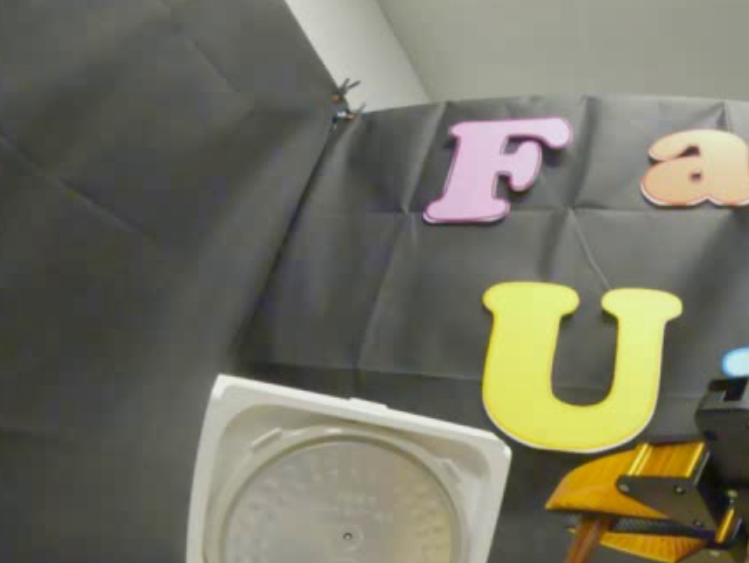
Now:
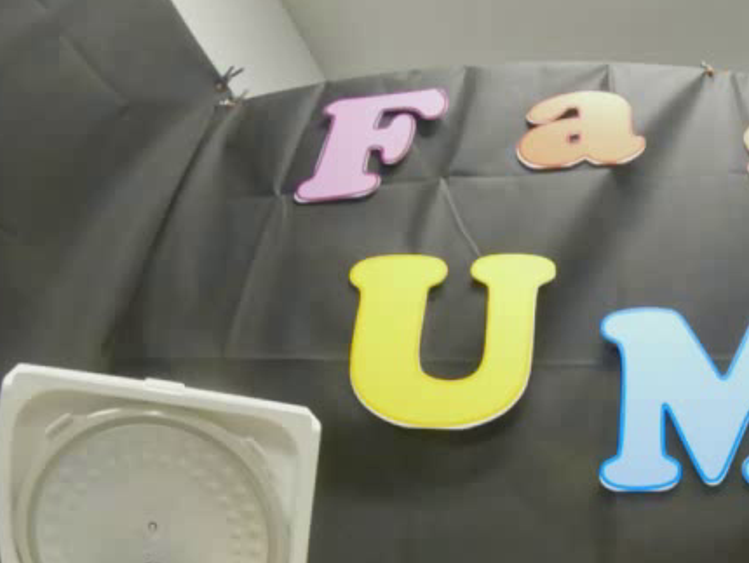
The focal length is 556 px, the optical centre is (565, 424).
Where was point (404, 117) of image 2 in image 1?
[530, 145]
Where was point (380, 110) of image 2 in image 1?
[506, 136]
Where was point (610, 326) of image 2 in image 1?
[731, 363]
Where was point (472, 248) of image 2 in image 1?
[601, 280]
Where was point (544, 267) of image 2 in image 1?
[671, 303]
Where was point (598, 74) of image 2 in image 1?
[714, 111]
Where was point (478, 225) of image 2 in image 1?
[605, 257]
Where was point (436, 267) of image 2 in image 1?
[568, 297]
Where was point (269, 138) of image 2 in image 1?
[393, 155]
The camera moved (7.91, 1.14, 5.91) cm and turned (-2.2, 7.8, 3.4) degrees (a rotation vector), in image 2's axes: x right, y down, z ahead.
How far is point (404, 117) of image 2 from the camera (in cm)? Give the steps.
Match in image 1: (530, 145)
Lens distortion: too large to triangulate
Depth ~ 99.5 cm
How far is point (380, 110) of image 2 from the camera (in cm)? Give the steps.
Match in image 1: (506, 136)
Lens distortion: too large to triangulate
Depth ~ 100.3 cm
